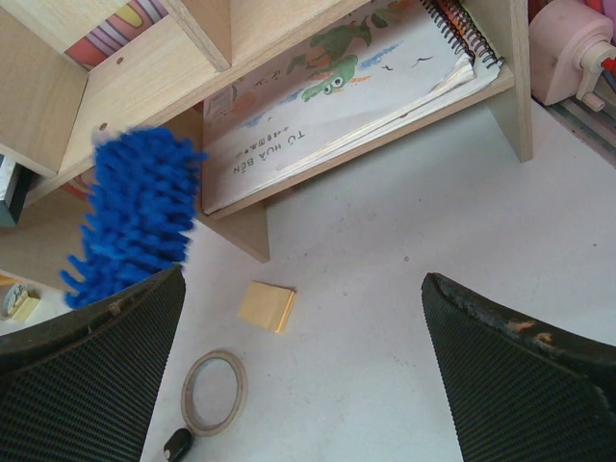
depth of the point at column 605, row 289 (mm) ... 316
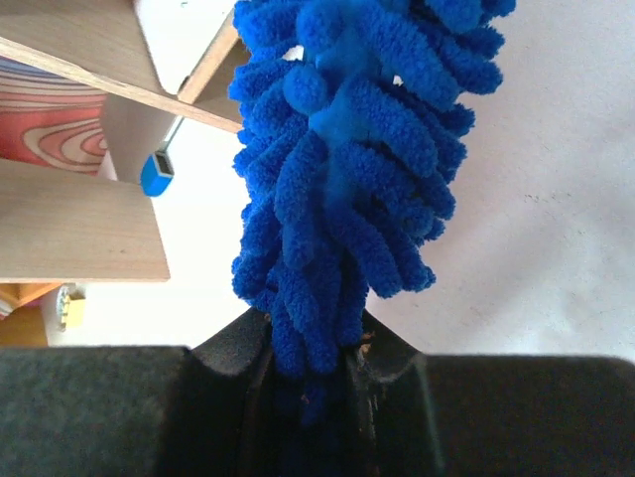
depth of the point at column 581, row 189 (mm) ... 219
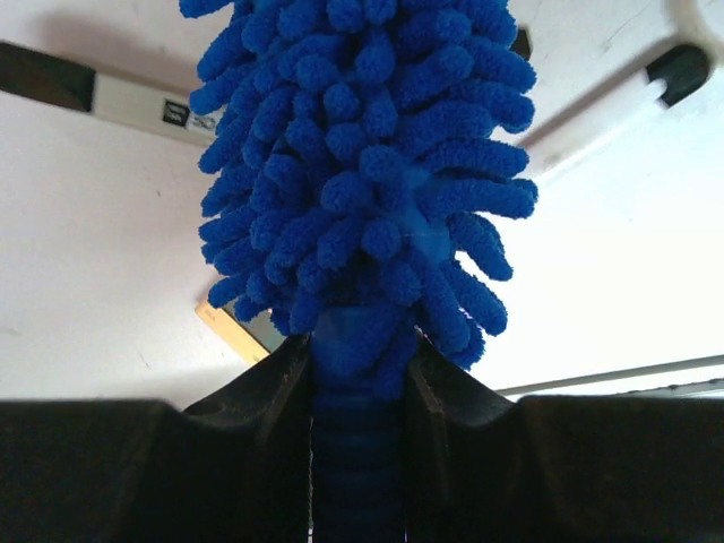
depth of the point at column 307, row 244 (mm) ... 104
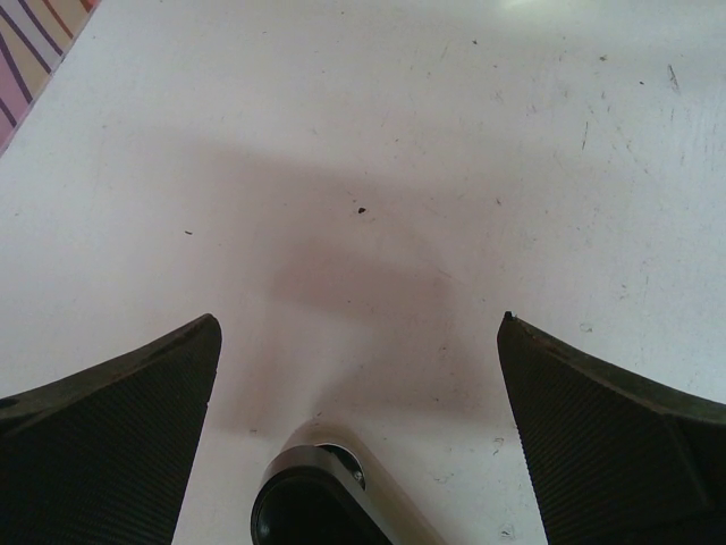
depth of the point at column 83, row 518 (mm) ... 78
